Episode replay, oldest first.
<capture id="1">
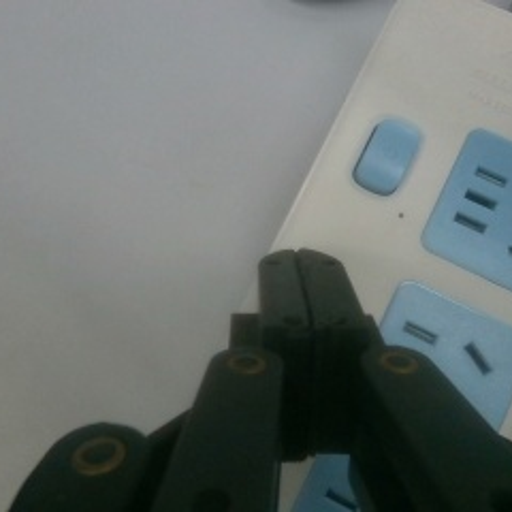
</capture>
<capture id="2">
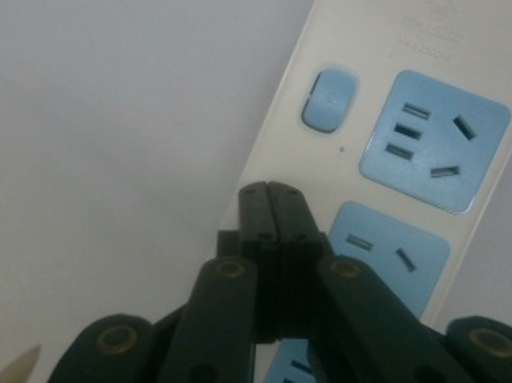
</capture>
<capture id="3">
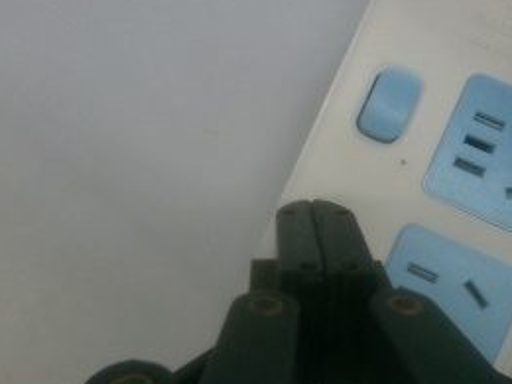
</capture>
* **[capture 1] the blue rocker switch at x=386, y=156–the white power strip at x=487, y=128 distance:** 1.0 in.
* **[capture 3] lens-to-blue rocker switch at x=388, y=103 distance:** 4.3 in.
